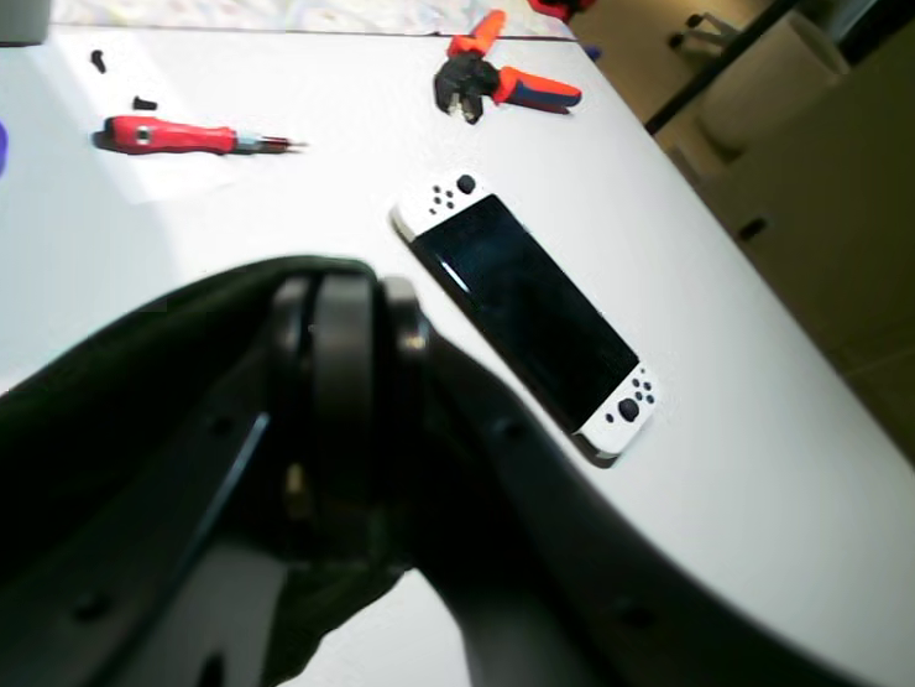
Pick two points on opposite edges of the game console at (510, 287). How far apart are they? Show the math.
True span ≈ 23.3 cm
Edges: (425, 188), (636, 433)
Span in the image = sqrt((636 - 425)^2 + (433 - 188)^2) = 323 px
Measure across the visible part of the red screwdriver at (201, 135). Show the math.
True span ≈ 11.5 cm
Edges: (95, 134), (276, 136)
Span in the image = sqrt((276 - 95)^2 + (136 - 134)^2) = 181 px
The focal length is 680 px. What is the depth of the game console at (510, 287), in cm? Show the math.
Distance from the camera = focal length * true span / span in the image = 680 * 23.3 / 323 = 49.1 cm
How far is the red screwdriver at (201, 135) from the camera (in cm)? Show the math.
Distance from the camera = focal length * true span / span in the image = 680 * 11.5 / 181 = 43.2 cm
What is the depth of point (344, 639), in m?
0.321
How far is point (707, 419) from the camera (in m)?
0.563
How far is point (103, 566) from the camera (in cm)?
6.3
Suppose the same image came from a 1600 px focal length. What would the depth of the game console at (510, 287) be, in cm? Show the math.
Distance from the camera = focal length * true span / span in the image = 1600 * 23.3 / 323 = 115.4 cm
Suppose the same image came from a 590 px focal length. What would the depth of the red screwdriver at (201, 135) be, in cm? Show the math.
Distance from the camera = focal length * true span / span in the image = 590 * 11.5 / 181 = 37.5 cm
